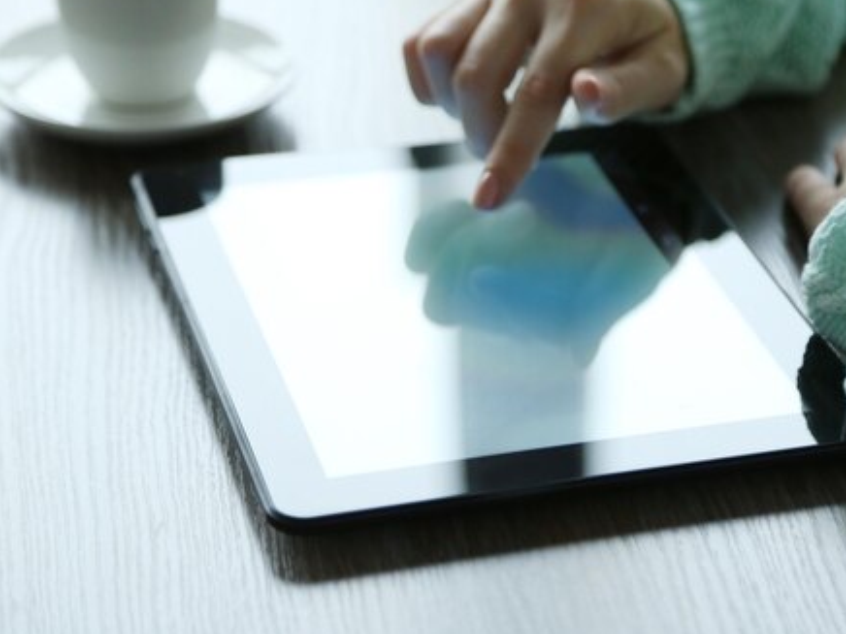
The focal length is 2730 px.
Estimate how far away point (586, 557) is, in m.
0.80
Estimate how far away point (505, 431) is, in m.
0.84
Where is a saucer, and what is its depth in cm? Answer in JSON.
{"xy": [88, 117], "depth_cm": 101.3}
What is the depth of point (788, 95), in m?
1.08
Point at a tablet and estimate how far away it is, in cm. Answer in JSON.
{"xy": [472, 324], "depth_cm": 88.7}
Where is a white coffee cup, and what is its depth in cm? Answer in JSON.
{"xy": [138, 10], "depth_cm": 100.3}
